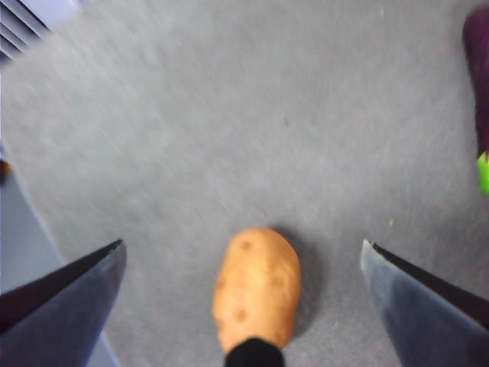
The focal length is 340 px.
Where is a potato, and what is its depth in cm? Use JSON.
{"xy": [257, 289], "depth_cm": 22.3}
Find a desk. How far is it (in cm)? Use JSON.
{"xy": [229, 123], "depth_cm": 33.0}
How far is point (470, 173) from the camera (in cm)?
26.7
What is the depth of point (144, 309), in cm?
29.8
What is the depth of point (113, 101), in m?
0.372
